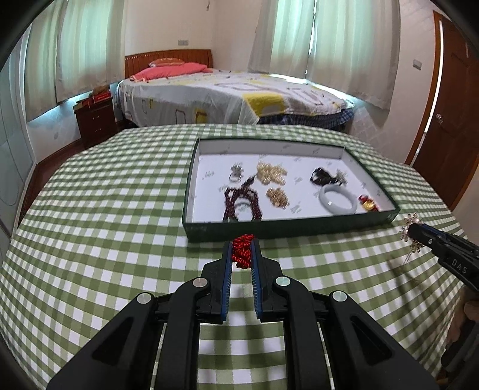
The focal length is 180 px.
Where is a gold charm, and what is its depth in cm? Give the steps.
Pixel: (278, 198)
Edge pixels: (271, 188), (285, 208)
Apparent size = √((285 − 271)² + (208 − 188)²) = 24 px
Real size ≈ 3.6 cm
Distance from the camera = focal length × real size / apparent size = 180 × 3.6 / 24 = 27.0 cm
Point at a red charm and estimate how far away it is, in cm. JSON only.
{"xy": [242, 244], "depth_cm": 12.4}
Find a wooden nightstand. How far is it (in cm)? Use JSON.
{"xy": [97, 125], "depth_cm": 137.6}
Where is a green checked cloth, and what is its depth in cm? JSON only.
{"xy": [102, 236], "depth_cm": 18.7}
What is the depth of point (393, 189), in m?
0.329
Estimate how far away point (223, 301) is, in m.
0.067
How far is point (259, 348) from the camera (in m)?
0.120
